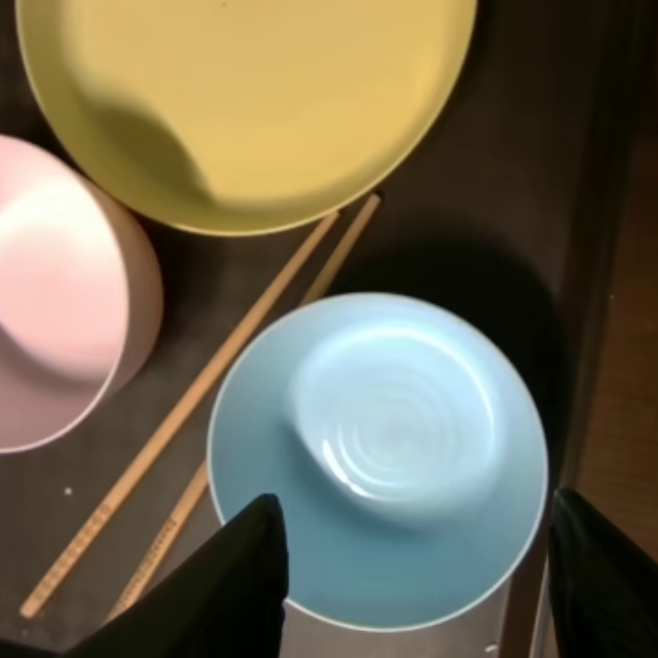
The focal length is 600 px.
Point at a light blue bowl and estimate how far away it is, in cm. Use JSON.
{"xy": [384, 576], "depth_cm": 23.5}
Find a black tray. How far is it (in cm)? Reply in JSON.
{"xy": [487, 240], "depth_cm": 24.1}
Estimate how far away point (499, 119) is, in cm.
23.7
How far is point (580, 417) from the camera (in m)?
0.242
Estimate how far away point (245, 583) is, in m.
0.074
